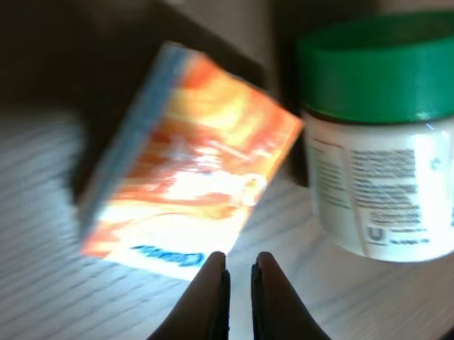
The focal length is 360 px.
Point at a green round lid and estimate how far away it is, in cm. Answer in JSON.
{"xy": [400, 67], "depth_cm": 10.3}
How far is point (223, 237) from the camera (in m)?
0.130
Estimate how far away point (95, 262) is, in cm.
14.3
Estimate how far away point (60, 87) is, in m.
0.118
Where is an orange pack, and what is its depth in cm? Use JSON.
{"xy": [203, 141], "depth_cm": 11.5}
